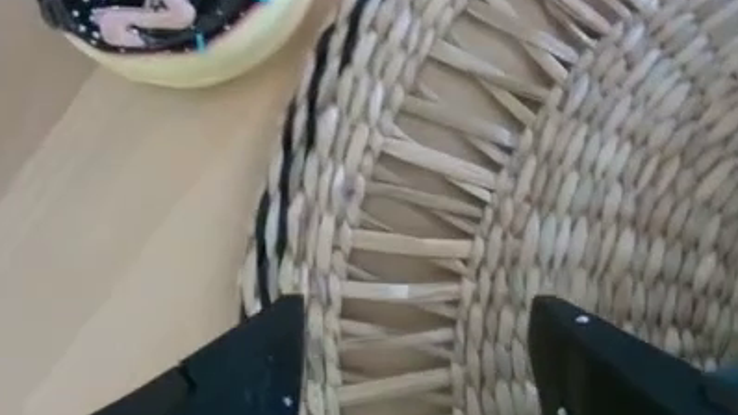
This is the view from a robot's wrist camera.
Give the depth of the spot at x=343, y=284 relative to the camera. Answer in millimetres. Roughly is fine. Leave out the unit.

173

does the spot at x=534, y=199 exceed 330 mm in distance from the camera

no

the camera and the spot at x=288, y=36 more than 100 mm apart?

yes

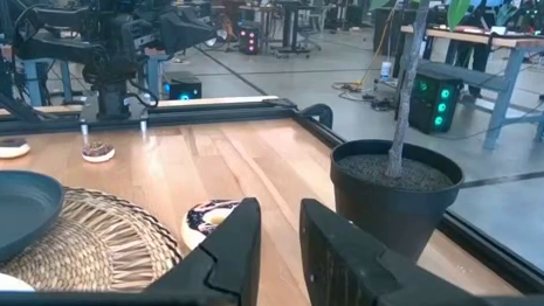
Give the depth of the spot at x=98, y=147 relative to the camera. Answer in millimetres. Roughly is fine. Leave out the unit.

588

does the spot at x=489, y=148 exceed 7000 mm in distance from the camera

no

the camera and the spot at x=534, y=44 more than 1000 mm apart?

yes

